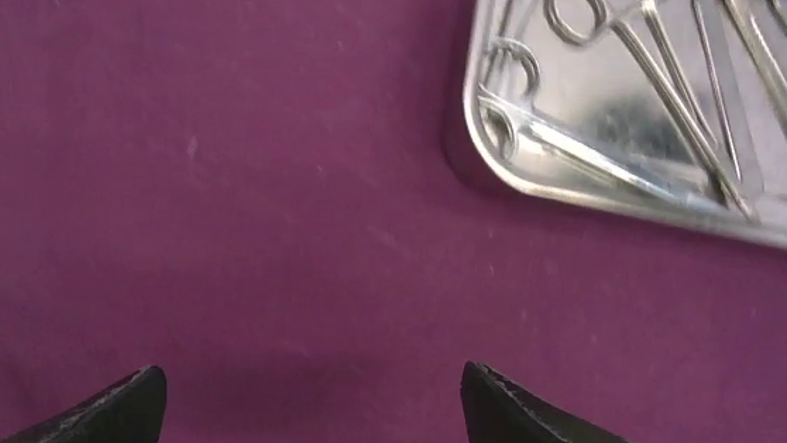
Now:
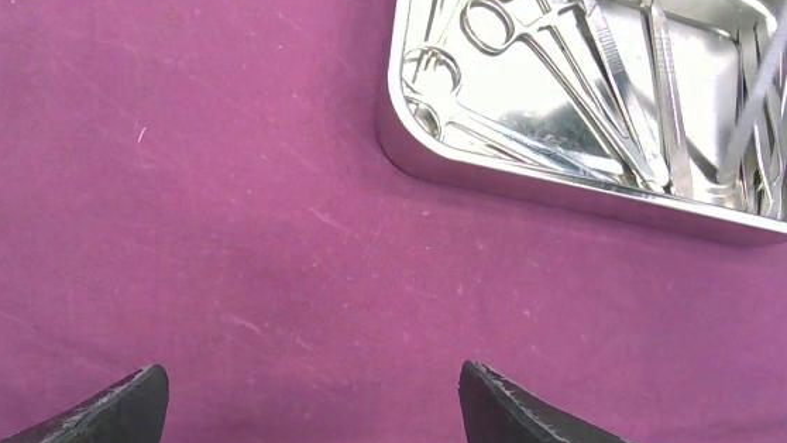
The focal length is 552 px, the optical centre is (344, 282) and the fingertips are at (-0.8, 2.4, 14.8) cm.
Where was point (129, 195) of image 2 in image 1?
[179, 213]
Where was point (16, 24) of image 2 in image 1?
[59, 27]
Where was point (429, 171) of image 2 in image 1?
[496, 190]
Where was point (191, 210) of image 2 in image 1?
[242, 229]
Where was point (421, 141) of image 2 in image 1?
[489, 165]
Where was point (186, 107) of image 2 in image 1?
[239, 116]
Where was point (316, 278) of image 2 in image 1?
[372, 301]
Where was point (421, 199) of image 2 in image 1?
[486, 217]
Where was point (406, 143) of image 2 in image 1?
[474, 162]
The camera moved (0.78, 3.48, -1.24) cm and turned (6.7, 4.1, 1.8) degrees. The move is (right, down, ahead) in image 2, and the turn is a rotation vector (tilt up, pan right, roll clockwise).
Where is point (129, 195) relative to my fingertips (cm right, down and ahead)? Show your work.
Match in image 1: (179, 213)
Lens distortion: small
Without the rotation = (179, 213) rotated by (-6.7, -4.1, -1.8) degrees = (135, 283)
Shift in y = 283 - 195 = 88 px
Pixels from centre = 283 - 282 = 1 px
Depth = (focal length * move down - pixels from centre * move ahead) / shift = (552 * 3.48 - 1 * (-1.24)) / 88 = (1920.96 - (-1.24)) / 88 = 1922.2 / 88 = 21.8 cm
Right of the camera = (x - centre x) * depth / focal length = (129 - 344) * 21.8 / 552 = -8.5 cm
Down from the camera = (y - centre y) * depth / focal length = (195 - 282) * 21.8 / 552 = -3.4 cm
From the fingertips = (right, down, depth) - fingertips = (-8.5, -3.4, 21.8) - (-0.8, 2.4, 14.8) = (-7.7, -5.8, 7.0) cm
Between the fingers? no
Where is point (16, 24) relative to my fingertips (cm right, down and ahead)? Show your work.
Match in image 1: (59, 27)
Lens distortion: small
Without the rotation = (59, 27) rotated by (-6.7, -4.1, -1.8) degrees = (14, 103)
Shift in y = 103 - 24 = 79 px
Pixels from centre = 103 - 282 = -179 px
Depth = (focal length * move down - pixels from centre * move ahead) / shift = (552 * 3.48 - (-179) * (-1.24)) / 79 = (1920.96 - 221.96) / 79 = 1699 / 79 = 21.5 cm
Right of the camera ≈ -13.0 cm
Down from the camera ≈ -10.2 cm
From the fingertips = (right, down, depth) - fingertips = (-13.0, -10.2, 21.5) - (-0.8, 2.4, 14.8) = (-12.2, -12.6, 6.7) cm
Between the fingers? no
